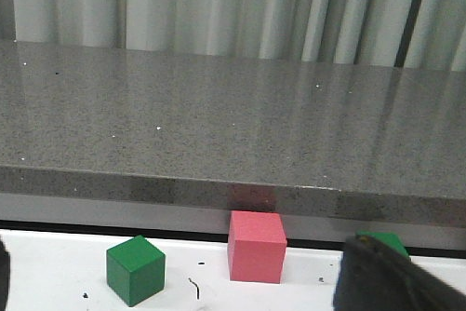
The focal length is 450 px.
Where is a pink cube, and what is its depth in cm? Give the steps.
Position in the image: (258, 242)
Edges: (254, 281), (259, 213)
Size in pixels = √((259 - 254)² + (281 - 213)²) = 68 px
True size ≈ 8.1 cm
Depth = focal length · true size / size in pixels = 450 · 8.1 / 68 = 53.6 cm
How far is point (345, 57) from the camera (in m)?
1.119
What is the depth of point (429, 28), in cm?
107.0
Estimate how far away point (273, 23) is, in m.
1.085
